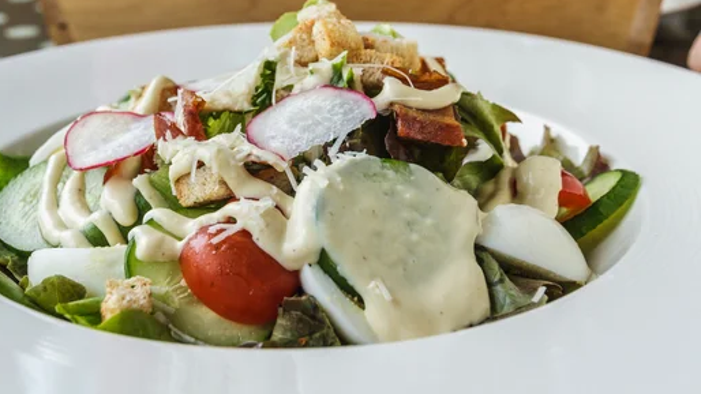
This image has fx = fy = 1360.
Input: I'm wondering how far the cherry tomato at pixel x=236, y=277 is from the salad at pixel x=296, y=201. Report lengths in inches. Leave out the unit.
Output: 1.1
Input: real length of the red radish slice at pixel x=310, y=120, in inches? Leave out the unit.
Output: 1.4
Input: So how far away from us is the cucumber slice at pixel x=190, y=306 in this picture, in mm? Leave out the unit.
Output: 364
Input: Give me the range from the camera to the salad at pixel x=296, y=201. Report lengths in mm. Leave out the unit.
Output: 367
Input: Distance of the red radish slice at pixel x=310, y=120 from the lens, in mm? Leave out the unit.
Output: 385
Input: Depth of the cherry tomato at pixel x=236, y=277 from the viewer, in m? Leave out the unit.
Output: 0.358
